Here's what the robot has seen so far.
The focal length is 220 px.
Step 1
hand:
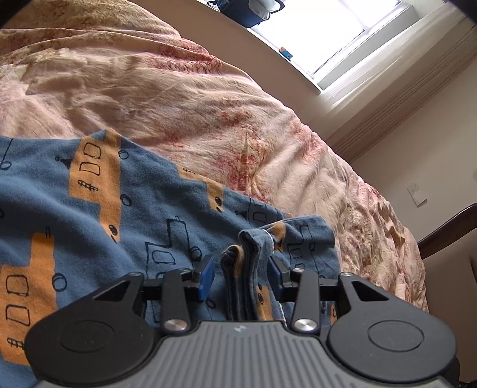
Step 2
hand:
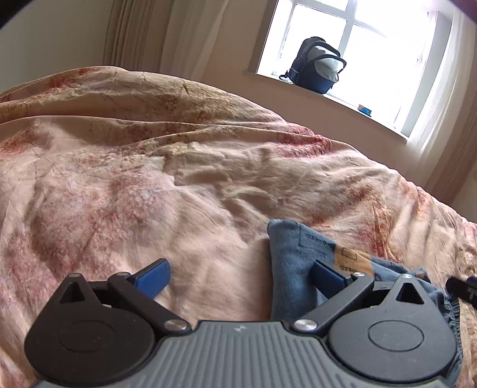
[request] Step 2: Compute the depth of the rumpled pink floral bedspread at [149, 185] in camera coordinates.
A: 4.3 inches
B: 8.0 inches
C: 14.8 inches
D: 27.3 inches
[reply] B
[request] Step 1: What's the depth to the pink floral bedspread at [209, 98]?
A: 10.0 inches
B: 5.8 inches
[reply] A
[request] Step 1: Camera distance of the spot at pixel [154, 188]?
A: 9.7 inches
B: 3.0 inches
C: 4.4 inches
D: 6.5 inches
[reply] D
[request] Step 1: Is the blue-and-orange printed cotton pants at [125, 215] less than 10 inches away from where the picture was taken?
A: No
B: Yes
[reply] B
